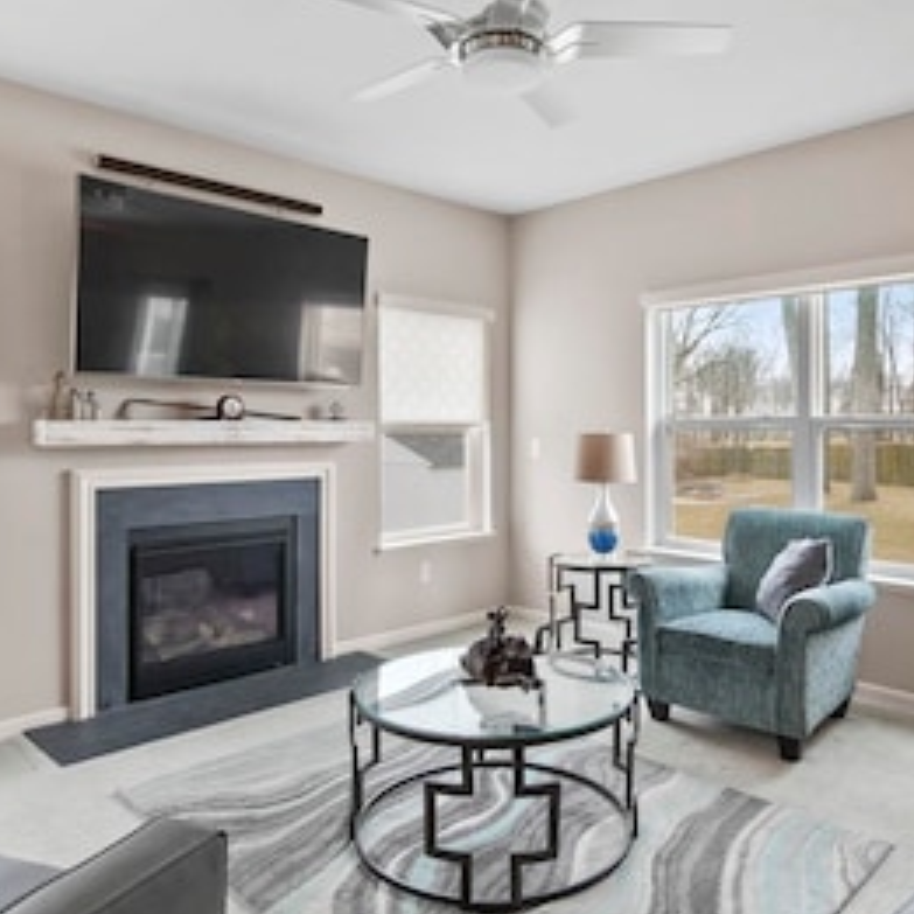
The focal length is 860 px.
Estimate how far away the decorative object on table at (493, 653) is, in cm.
274.0
